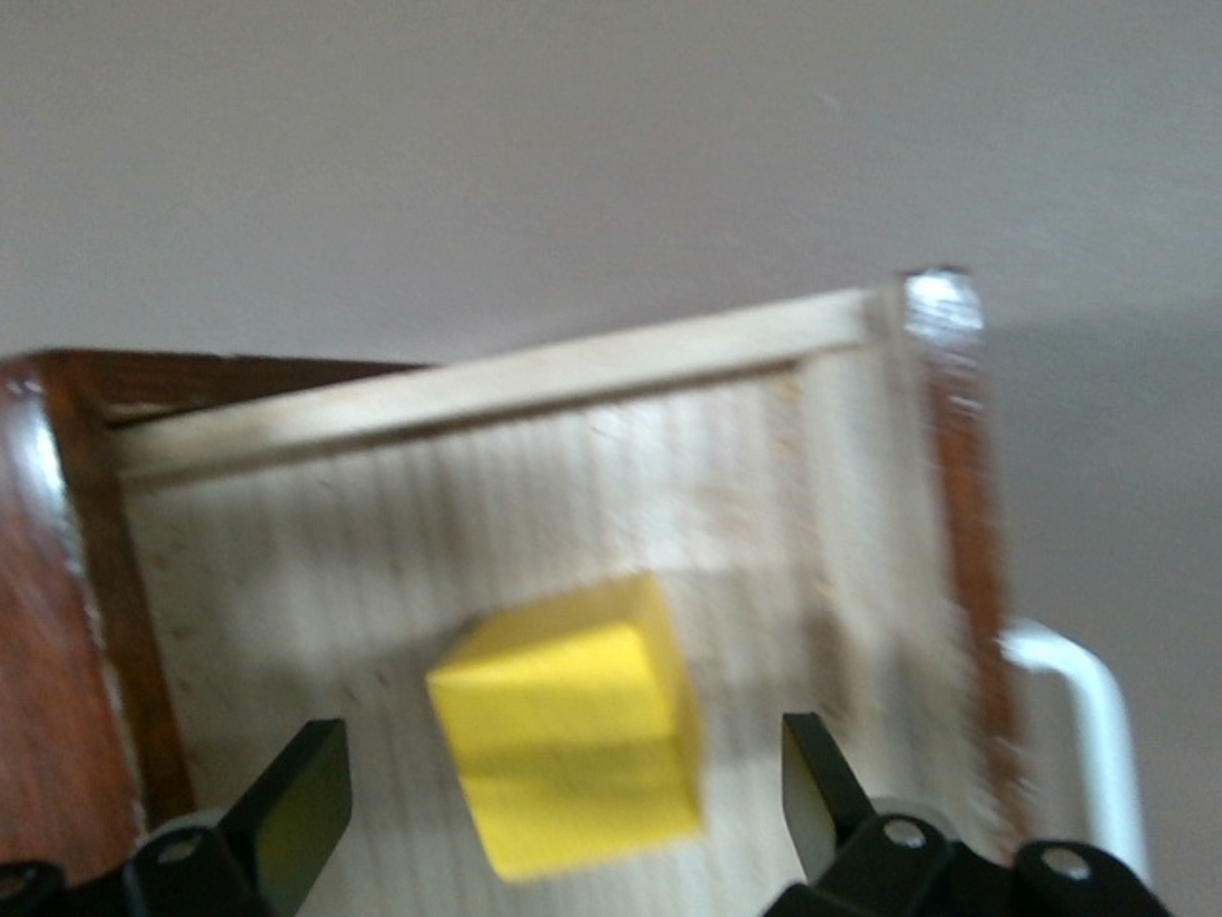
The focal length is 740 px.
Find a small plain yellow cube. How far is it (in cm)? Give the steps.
Pixel: (569, 726)
Edges: (535, 604), (610, 860)
Size in the image = √((610 − 535)² + (860 − 604)²) = 267 px
Physical size ≈ 5.8 cm
Depth = focal length × physical size / size in the image = 740 × 5.8 / 267 = 16.1 cm
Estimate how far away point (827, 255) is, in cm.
29.3
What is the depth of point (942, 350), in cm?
12.9
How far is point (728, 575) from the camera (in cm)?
19.1
